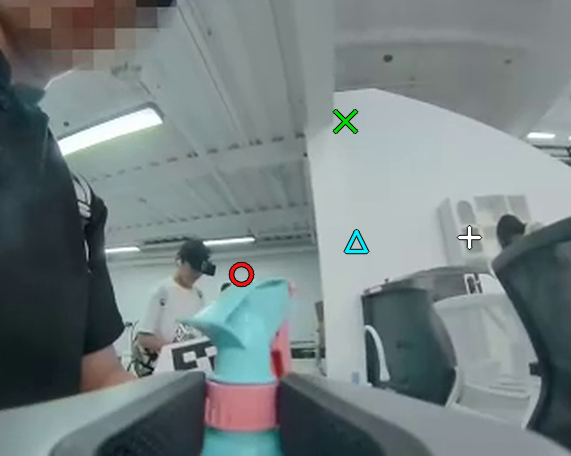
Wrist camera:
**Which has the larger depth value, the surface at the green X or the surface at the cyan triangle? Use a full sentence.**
Of the two, the surface at the green X and the surface at the cyan triangle, the farther is the surface at the green X.

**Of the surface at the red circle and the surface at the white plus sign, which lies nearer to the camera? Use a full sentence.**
Comparing the surface at the red circle and the surface at the white plus sign, the smaller distance from the camera belongs to the surface at the white plus sign.

